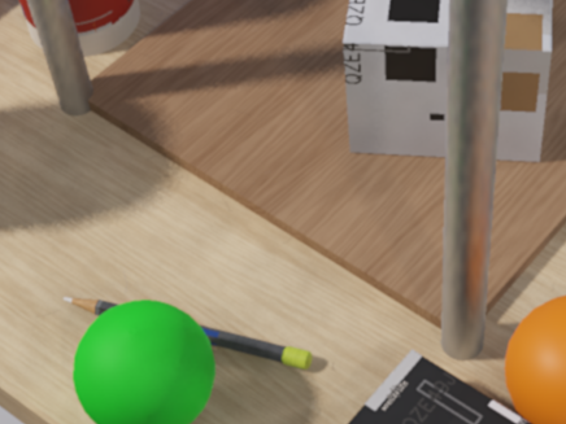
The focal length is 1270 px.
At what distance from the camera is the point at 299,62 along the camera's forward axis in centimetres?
65.0

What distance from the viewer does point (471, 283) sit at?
1.628 ft

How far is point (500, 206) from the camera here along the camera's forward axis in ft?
1.905

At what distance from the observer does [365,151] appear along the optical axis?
0.606 meters

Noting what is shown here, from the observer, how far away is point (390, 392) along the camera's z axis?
503mm

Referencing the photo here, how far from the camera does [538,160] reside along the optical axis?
0.594 m

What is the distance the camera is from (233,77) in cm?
64.7

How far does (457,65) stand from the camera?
1.336ft

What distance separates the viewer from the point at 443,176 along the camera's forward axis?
1.951ft
